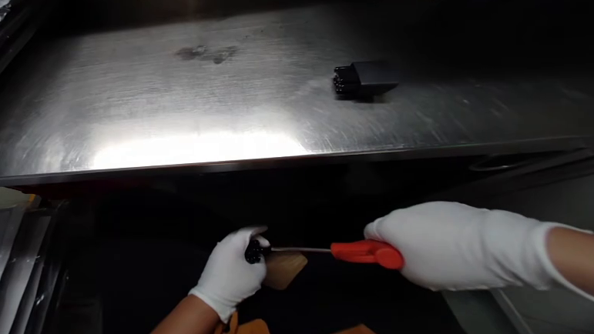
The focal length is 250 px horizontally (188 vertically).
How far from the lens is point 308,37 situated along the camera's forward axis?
34.6cm

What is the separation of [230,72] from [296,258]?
438mm

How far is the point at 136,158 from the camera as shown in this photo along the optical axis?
217 millimetres

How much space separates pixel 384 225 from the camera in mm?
303

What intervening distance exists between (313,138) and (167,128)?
0.153m

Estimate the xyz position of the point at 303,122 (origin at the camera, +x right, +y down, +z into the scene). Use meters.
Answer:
(0.008, -0.062, 0.270)

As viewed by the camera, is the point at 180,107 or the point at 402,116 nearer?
the point at 180,107

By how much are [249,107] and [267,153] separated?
0.250 ft

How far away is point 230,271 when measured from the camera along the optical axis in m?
0.353

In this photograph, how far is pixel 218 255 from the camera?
14.63 inches

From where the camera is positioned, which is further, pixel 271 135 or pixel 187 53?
pixel 187 53

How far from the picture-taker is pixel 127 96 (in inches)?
9.84

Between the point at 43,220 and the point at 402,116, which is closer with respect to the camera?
the point at 402,116

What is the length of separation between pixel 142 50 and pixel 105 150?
23.7 cm

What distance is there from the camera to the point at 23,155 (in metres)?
0.193

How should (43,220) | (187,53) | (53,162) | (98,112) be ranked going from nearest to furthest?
(53,162) → (98,112) → (187,53) → (43,220)

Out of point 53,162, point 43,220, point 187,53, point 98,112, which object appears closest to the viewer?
point 53,162

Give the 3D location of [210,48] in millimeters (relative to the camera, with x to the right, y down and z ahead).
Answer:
(-115, -230, 311)

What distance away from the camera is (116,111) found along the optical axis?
0.237 metres

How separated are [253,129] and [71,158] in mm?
202

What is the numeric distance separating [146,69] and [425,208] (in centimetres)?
38.3

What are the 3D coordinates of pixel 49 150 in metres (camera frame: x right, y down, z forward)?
(-0.264, -0.015, 0.202)

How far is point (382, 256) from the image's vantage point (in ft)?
0.931
